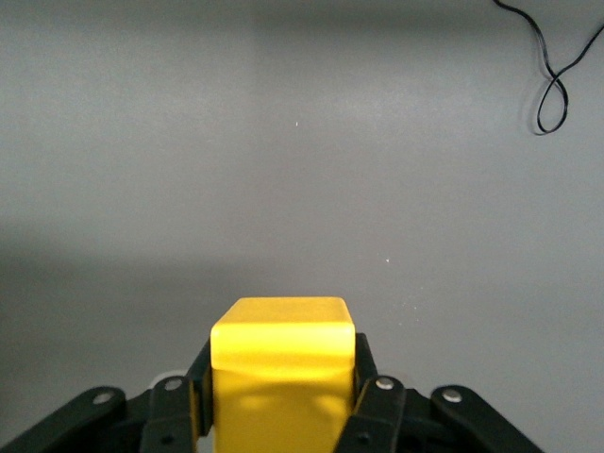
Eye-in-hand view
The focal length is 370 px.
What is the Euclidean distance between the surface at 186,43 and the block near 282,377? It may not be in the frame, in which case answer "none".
499 mm
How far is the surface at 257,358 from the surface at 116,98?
507 mm
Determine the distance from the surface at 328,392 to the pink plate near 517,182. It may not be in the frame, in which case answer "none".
none
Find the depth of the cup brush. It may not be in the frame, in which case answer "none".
none
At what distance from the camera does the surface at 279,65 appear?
493 mm
